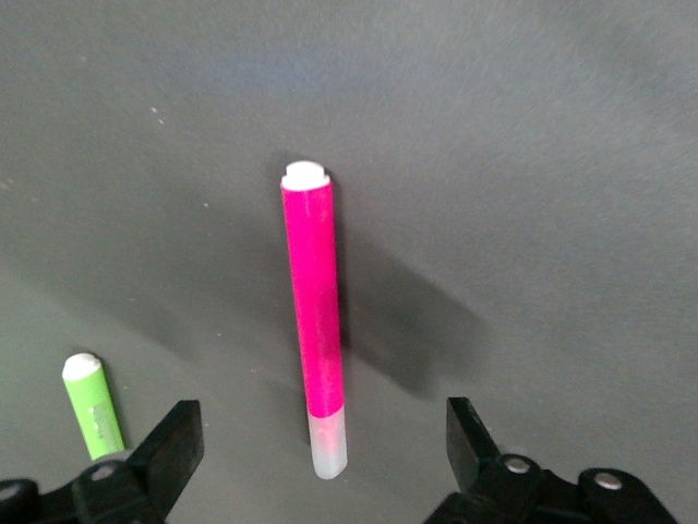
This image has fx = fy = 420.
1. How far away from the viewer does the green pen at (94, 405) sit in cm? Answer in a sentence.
The green pen at (94, 405) is at a depth of 20.4cm.
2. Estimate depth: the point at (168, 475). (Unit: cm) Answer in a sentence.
As far as I can tell, the point at (168, 475) is 12.4cm from the camera.
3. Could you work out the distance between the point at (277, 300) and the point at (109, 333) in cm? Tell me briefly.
Straight-line distance, the point at (277, 300) to the point at (109, 333): 9.0cm.
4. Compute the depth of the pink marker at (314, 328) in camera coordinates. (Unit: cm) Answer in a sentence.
In this image, the depth of the pink marker at (314, 328) is roughly 14.7cm.
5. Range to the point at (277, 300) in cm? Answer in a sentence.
The camera is separated from the point at (277, 300) by 16.1cm.
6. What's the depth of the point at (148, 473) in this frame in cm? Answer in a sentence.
The point at (148, 473) appears at a camera distance of 11.4cm.
